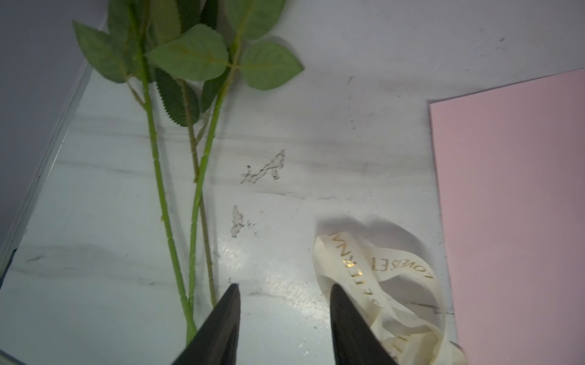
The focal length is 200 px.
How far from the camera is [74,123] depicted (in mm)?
191

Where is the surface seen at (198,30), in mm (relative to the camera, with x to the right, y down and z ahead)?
(-58, -92, 135)

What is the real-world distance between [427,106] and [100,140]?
0.298 meters

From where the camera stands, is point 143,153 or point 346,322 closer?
point 346,322

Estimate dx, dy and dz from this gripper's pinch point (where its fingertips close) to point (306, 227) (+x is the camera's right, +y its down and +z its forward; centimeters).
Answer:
(1.9, -0.9, 9.8)

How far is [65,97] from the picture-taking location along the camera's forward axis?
18.9cm

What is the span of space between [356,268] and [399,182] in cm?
8.2

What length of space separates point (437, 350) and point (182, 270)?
0.771 ft

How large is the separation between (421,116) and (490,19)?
0.090 meters

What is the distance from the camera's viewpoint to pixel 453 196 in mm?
186

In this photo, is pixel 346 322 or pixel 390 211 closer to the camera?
pixel 346 322

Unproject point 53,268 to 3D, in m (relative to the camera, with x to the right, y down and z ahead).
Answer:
(-0.231, 0.082, 0.203)

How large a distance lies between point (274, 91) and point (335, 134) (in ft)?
0.214

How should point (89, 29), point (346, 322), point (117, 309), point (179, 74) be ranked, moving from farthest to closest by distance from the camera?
point (117, 309), point (89, 29), point (179, 74), point (346, 322)

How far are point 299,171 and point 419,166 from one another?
108mm

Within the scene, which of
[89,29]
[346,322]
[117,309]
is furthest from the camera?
[117,309]

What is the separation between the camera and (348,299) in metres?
0.082

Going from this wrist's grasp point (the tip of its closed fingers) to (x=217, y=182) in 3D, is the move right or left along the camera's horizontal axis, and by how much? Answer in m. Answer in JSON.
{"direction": "left", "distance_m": 0.064}

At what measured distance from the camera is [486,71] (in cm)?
17.6

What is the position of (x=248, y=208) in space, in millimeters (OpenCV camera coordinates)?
(-36, 26, 192)

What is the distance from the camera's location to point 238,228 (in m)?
0.194

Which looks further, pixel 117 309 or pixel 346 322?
pixel 117 309

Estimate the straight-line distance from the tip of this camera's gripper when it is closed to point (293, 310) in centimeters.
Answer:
12.6

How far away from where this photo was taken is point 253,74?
16.5 centimetres

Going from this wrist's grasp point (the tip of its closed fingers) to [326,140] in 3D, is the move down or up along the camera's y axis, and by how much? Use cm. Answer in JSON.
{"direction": "up", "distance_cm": 8.3}

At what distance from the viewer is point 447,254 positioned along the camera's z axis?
0.191m

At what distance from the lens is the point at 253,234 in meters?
0.194
